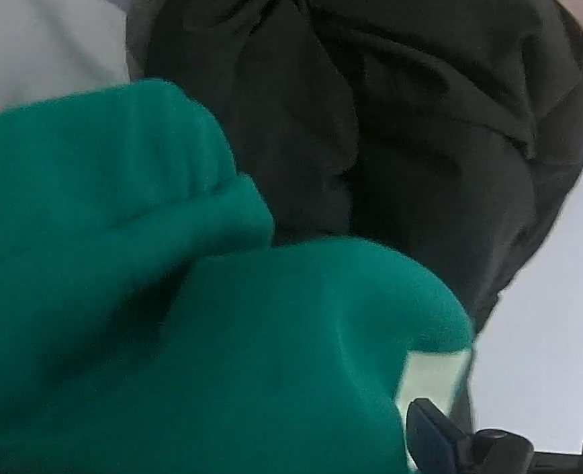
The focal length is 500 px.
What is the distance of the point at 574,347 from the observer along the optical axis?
4.557ft

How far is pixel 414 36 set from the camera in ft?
0.690

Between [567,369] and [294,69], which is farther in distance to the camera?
[567,369]

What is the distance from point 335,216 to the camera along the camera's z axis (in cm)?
22.4

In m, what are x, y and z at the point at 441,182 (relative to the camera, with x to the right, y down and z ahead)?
(0.068, -0.026, 0.222)

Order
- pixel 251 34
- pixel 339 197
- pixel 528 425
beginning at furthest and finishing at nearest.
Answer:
pixel 528 425 > pixel 339 197 > pixel 251 34

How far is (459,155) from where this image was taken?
219 millimetres

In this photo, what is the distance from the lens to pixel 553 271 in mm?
1508

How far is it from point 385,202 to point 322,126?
47mm

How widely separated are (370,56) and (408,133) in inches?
1.52

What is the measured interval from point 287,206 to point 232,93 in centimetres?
5.2

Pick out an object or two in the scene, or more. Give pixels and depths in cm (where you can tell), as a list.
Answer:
- black jacket (365, 72): 21.2 cm
- bunched green sleeve (176, 327)
- cuff (76, 166)

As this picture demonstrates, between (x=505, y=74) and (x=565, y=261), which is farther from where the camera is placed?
(x=565, y=261)

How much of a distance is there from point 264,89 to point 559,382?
153.0 cm

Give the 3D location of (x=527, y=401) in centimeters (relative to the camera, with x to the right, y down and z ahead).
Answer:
(73.5, 49.8, 138.2)

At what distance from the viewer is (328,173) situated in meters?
0.216

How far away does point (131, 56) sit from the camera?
176mm

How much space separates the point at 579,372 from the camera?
1.353 m
